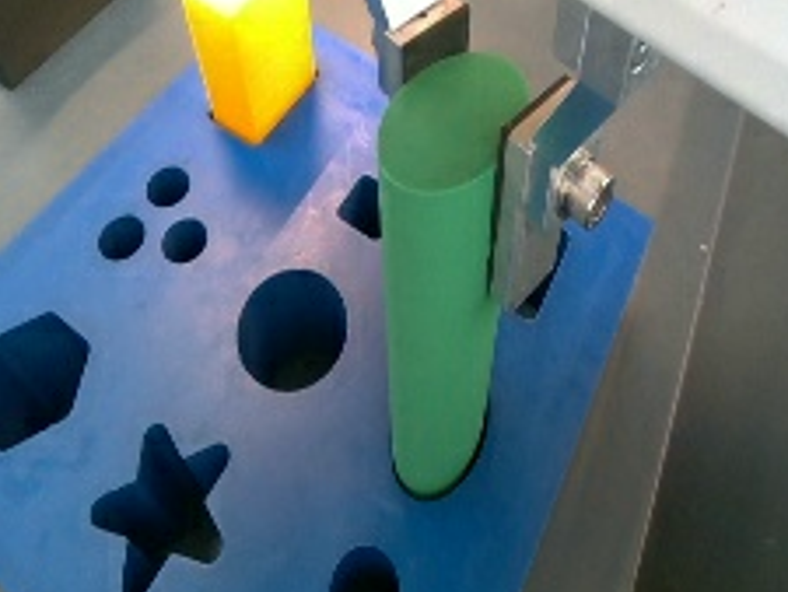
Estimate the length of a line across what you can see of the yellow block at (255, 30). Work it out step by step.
Actual span: about 5.2 cm
Edge pixels: (191, 41), (308, 22)
Span in pixels = sqrt((308 - 191)^2 + (41 - 22)^2) = 119 px
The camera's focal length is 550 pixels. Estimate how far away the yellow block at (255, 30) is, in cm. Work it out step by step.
Distance from the camera = focal length * actual span / span in pixels = 550 * 5.2 / 119 = 24.0 cm
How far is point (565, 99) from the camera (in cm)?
11.2
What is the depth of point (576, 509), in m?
0.247
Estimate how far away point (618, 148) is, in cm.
34.2
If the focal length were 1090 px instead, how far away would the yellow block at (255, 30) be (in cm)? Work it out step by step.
Distance from the camera = focal length * actual span / span in pixels = 1090 * 5.2 / 119 = 47.6 cm
